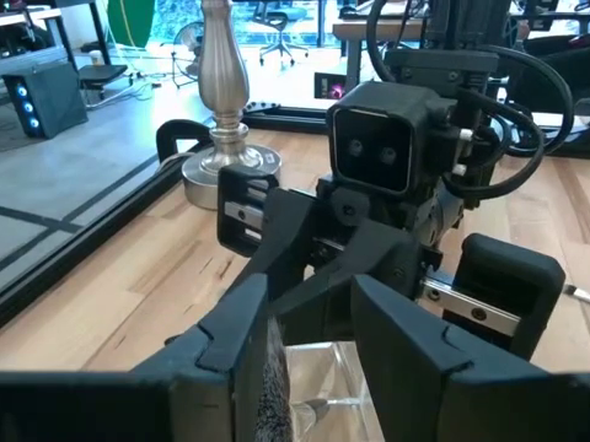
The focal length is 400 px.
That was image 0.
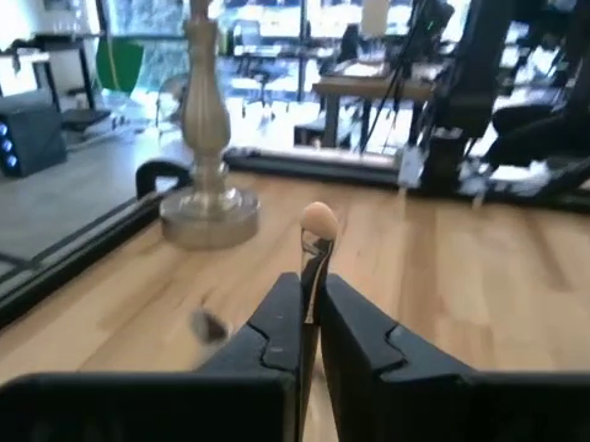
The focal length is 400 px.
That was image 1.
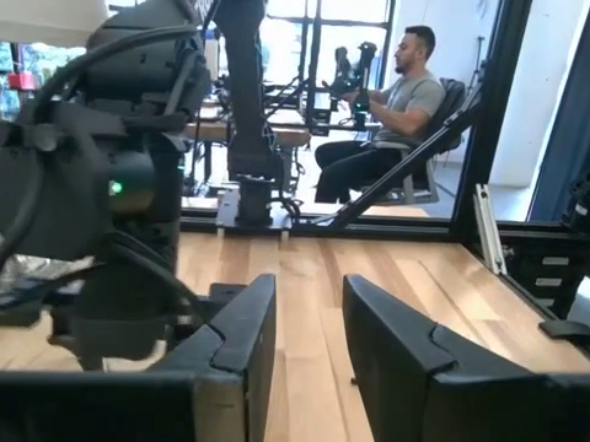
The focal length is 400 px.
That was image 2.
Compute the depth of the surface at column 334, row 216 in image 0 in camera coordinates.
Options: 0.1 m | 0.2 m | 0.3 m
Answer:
0.2 m
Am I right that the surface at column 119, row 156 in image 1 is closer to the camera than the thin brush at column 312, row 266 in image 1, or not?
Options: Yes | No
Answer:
No
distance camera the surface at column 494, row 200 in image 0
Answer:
0.5 m
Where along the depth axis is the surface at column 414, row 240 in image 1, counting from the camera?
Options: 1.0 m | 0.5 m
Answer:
0.5 m
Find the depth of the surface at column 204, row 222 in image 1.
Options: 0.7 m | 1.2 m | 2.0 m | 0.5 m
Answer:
0.5 m
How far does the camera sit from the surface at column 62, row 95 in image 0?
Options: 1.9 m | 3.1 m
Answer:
3.1 m
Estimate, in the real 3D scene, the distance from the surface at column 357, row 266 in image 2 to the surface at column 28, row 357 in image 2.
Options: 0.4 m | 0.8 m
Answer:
0.4 m
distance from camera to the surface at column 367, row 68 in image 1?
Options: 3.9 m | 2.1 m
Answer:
2.1 m
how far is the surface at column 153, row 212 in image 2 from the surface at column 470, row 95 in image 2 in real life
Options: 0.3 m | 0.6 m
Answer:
0.6 m
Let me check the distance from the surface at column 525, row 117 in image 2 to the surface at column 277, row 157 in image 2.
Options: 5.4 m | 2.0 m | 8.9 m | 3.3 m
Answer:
3.3 m
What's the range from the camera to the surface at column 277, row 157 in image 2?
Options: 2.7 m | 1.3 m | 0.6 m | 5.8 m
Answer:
0.6 m
